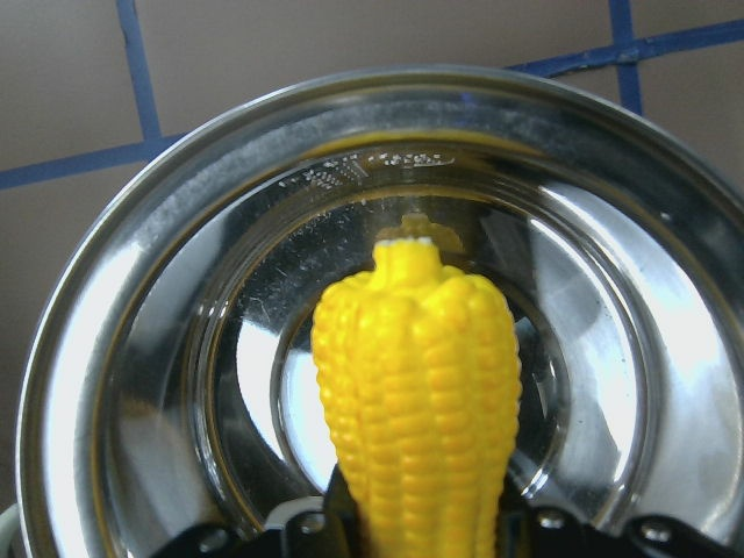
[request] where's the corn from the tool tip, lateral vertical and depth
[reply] Left 2 mm, up 47 mm and back 30 mm.
